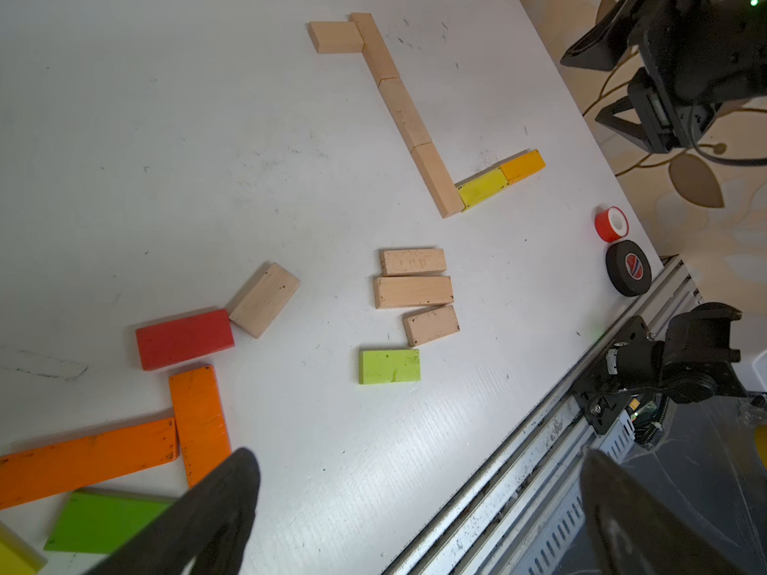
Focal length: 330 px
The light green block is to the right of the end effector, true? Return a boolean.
false
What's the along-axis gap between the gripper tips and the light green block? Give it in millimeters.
The forward distance from the fingertips along the approach axis to the light green block is 183 millimetres.
